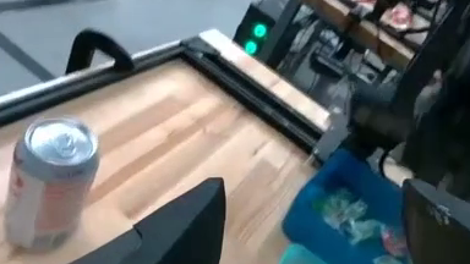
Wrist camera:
how far sideways is the silver can at pixel (56,153) from the tool tip Answer: 7.6 in to the left
Distance the end effector must still advance to come level with the silver can at pixel (56,153)? Answer: about 7.7 in
